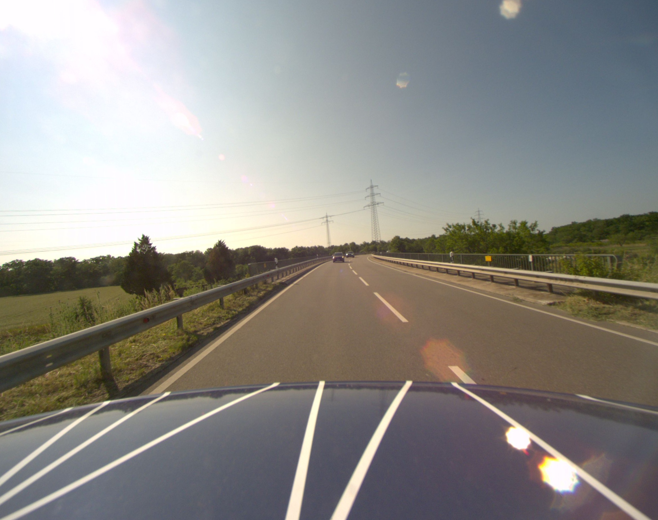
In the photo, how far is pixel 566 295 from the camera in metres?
7.54

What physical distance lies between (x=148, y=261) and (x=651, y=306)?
6284cm

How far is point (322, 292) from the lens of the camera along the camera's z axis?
10.5 m

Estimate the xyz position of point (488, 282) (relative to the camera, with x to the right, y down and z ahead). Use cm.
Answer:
(663, 94, 1094)

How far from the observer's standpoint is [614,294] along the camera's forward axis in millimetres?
5554

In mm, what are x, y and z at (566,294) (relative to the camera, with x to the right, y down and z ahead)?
(6937, 997, 7766)

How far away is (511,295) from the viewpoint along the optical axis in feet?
27.6

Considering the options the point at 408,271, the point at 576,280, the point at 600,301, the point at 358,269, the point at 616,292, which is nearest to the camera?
the point at 616,292

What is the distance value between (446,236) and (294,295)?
3285 cm

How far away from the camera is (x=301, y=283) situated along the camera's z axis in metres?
13.8

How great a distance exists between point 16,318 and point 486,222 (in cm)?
7651

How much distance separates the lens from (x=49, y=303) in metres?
66.8

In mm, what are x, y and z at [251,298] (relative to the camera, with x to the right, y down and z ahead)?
(-2738, 1356, 8985)

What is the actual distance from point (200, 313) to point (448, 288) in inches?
362

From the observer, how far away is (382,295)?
9638 millimetres

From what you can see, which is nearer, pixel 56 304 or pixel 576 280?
pixel 576 280

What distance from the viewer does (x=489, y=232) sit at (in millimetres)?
26709

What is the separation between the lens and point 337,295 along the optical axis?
972 centimetres

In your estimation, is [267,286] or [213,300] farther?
[267,286]

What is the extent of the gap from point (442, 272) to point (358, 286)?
276 inches

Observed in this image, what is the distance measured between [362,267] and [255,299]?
56.2ft

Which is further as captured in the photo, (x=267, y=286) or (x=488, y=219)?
(x=488, y=219)

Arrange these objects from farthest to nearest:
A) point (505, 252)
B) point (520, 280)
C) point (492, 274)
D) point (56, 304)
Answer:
point (56, 304) > point (505, 252) > point (492, 274) > point (520, 280)
